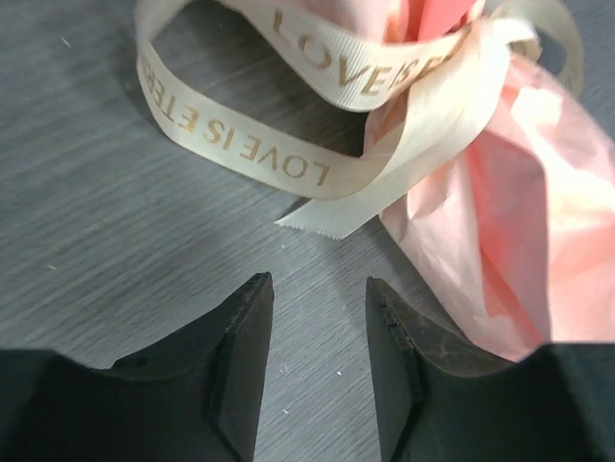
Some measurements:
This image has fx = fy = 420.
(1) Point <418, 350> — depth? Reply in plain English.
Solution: The distance between the lens and point <418, 350> is 0.079 metres.
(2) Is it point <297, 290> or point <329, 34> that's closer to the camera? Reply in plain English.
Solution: Of point <297, 290> and point <329, 34>, the one in front from the camera's view is point <329, 34>.
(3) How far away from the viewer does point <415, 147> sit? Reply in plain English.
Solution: Measured from the camera, point <415, 147> is 0.167 metres away.
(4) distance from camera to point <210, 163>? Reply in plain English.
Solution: The depth of point <210, 163> is 0.192 metres.
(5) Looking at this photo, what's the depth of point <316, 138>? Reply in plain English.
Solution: Measured from the camera, point <316, 138> is 0.214 metres away.
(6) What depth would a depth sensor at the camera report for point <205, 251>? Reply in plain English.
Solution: As far as I can tell, point <205, 251> is 0.195 metres from the camera.
